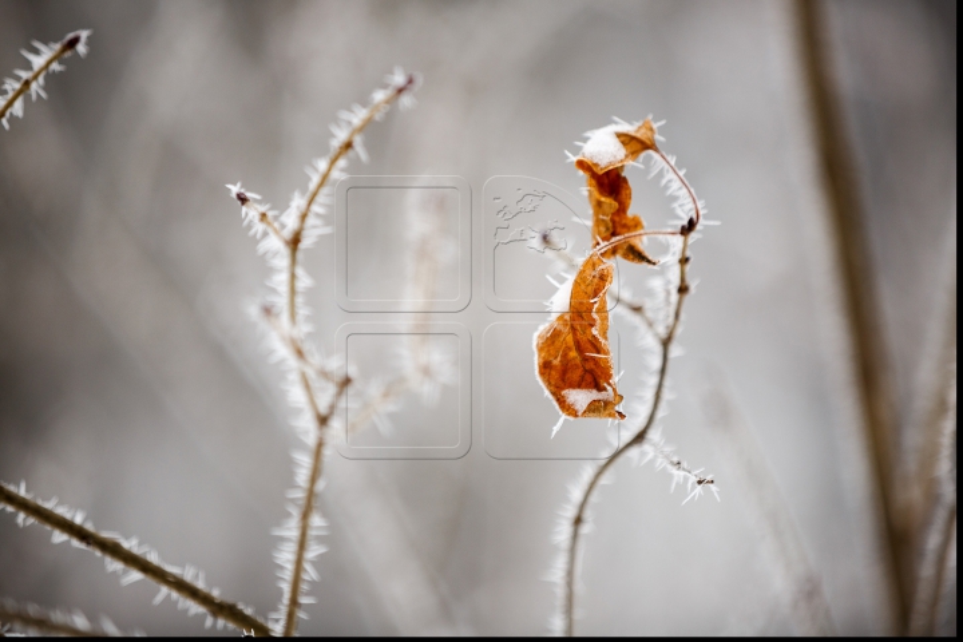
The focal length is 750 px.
Prompt: How wide is the curled orange leaf at (581, 348) from the gripper's point of view?
Response: That'd be about 0.018 meters.

Prompt: Check the length of the curled orange leaf at (581, 348).
Response: That's around 0.039 meters.

Prompt: Quick check: how far is the thin bare branch at (634, 440) from the curled orange leaf at (581, 348)?
Response: approx 0.025 meters

